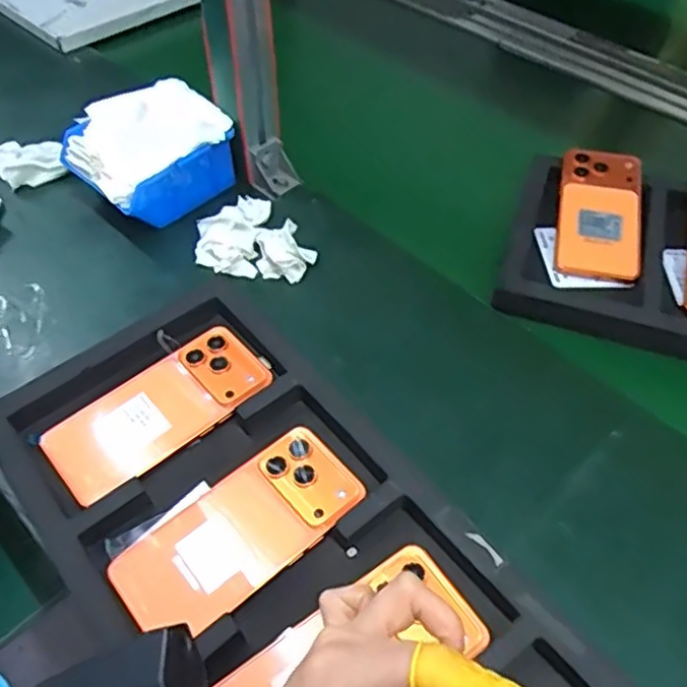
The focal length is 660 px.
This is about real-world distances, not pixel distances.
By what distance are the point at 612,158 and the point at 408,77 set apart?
33.74 inches

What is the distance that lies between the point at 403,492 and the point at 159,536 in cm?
16.4

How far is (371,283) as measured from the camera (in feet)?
1.992

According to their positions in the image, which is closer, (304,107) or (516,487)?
(516,487)

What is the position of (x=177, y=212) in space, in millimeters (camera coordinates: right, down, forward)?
(-164, -129, 655)

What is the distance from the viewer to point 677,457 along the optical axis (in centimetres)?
48.1

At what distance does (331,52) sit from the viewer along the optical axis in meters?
1.297

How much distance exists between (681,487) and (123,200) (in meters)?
0.513

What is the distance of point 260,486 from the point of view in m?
0.460

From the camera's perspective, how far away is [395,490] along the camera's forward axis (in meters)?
0.444

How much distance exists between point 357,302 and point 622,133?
1.059m

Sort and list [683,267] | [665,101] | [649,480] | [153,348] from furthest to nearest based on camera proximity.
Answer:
[665,101] → [683,267] → [153,348] → [649,480]

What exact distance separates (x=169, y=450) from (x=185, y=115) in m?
0.319

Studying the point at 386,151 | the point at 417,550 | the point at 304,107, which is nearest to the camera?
the point at 417,550

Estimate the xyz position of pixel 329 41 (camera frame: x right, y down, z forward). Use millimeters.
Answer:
(-26, -577, 1267)

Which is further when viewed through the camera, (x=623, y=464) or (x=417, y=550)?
(x=623, y=464)

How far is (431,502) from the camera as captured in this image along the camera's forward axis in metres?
0.443

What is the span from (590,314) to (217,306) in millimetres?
311

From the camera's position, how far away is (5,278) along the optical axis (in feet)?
1.947

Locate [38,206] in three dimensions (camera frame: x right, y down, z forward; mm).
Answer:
(-312, -140, 678)

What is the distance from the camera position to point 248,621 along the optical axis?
412 mm

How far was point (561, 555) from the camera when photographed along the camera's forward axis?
442 millimetres

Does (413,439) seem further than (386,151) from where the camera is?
No
